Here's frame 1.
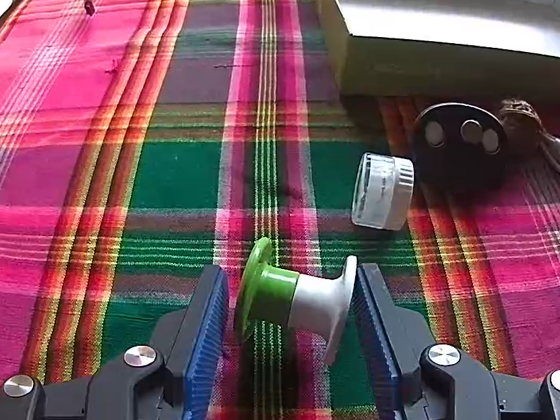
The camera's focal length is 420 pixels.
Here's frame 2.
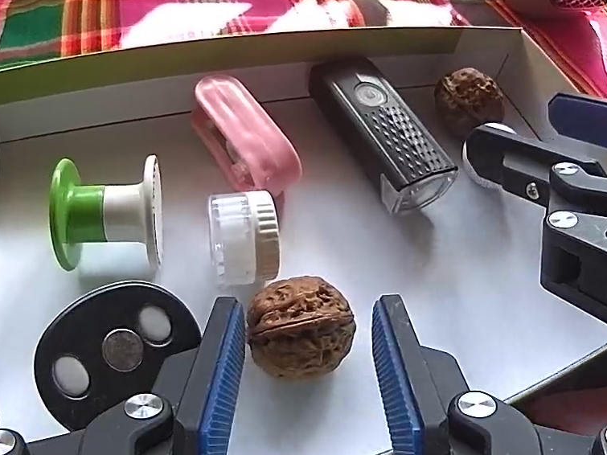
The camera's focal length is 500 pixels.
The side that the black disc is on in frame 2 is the left.
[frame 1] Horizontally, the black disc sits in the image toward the right.
